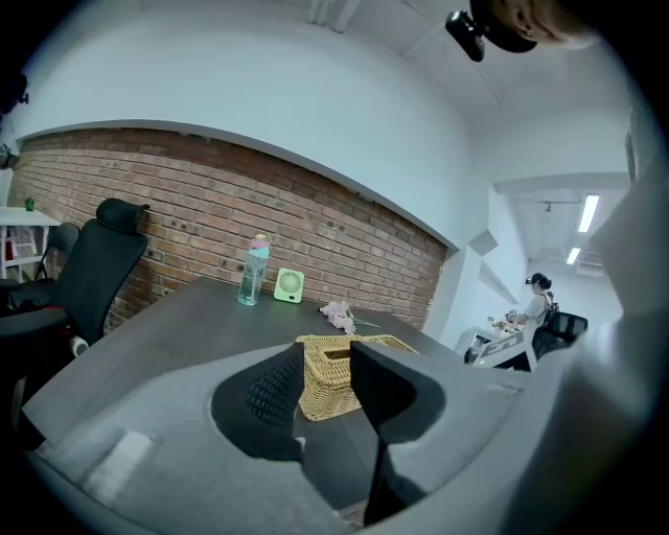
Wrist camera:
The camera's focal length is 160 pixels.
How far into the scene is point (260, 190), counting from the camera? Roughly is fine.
710 mm
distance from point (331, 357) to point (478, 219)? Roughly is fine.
1582 mm
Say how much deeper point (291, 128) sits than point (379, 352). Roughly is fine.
497 mm
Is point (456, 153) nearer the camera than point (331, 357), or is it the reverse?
point (331, 357)
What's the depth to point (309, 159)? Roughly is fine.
645 mm
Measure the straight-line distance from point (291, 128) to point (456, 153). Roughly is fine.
1448 mm
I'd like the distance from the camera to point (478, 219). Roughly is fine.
1053 mm
